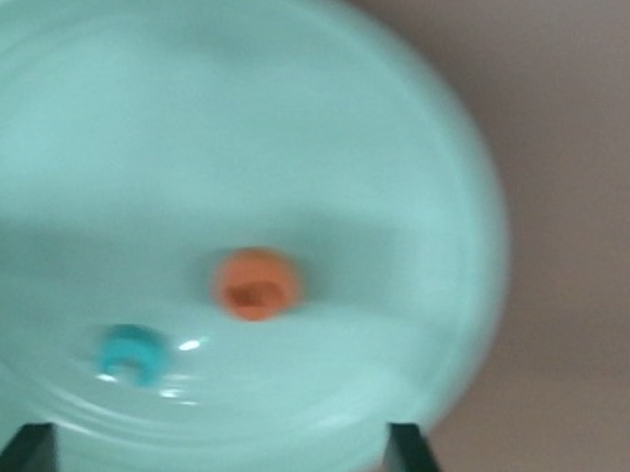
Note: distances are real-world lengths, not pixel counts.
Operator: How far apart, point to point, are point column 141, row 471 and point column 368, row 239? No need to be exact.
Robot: Estimated: 12 centimeters.
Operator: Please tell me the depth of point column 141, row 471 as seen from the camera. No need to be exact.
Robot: About 25 centimeters from the camera.
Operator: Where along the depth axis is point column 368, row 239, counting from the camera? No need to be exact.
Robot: Roughly 22 centimeters.
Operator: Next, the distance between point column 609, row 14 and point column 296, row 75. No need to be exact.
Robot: Around 9 centimeters, point to point.
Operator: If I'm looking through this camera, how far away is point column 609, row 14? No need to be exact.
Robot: Maybe 20 centimeters.
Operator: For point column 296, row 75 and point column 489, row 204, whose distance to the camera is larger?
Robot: I think point column 489, row 204.
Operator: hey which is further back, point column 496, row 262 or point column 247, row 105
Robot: Point column 496, row 262 sits farther back.
